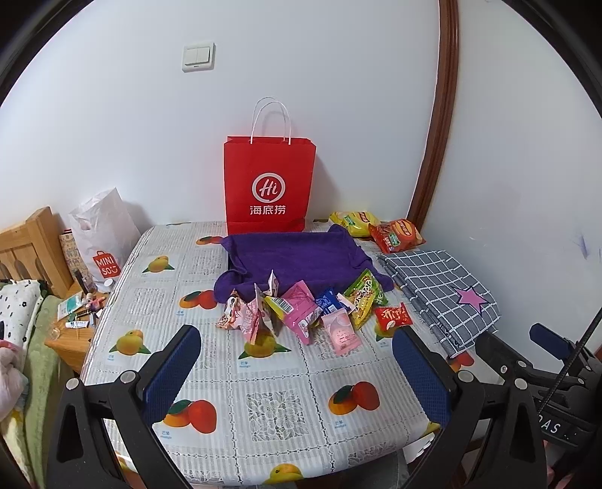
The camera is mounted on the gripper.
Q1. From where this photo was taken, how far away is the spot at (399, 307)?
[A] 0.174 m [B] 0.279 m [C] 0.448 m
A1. C

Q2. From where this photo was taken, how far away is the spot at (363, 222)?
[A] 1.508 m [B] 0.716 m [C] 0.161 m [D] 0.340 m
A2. B

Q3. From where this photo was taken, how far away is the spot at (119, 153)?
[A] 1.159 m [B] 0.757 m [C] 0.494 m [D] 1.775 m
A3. C

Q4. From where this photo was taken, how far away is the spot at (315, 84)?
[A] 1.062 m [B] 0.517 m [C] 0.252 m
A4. B

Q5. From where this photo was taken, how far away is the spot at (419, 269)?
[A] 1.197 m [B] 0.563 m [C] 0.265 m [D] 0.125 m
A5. B

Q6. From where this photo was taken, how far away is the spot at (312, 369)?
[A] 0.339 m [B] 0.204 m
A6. A

